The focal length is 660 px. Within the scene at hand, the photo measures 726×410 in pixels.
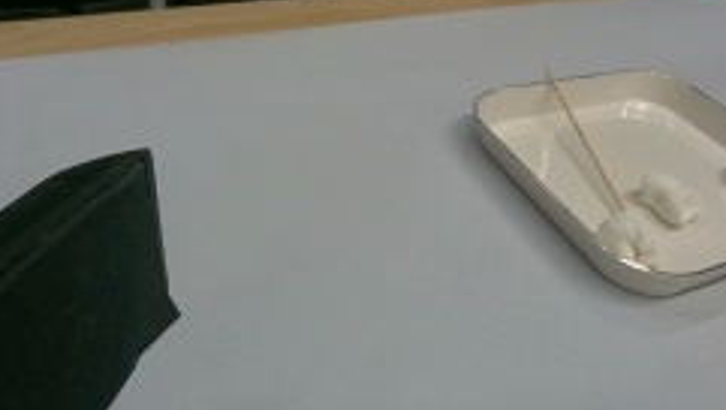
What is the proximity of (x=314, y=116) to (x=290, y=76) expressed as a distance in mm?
45

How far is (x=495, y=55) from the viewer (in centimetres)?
42.9

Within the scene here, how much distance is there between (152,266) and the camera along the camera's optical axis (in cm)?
8.5

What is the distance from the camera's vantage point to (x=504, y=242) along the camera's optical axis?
0.937ft

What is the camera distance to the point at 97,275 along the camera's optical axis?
0.074 m

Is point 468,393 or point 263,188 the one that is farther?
point 263,188

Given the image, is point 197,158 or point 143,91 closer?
point 197,158

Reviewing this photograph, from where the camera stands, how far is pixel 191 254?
0.271 meters

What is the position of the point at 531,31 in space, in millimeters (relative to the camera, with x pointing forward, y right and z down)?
(466, 125, -128)

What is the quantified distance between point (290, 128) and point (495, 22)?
210mm

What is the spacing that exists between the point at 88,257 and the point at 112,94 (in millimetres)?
313

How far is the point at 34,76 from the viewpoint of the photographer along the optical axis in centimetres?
37.0

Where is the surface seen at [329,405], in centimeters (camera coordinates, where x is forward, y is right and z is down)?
(22.1, -1.0, 6.5)

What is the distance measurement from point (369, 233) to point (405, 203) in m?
0.027

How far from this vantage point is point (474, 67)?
1.357 feet

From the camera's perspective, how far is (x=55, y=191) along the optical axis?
2.98 inches

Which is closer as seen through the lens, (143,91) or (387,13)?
(143,91)

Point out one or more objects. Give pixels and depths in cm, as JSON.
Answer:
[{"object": "thin wooden stick", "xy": [585, 143], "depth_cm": 34.3}]
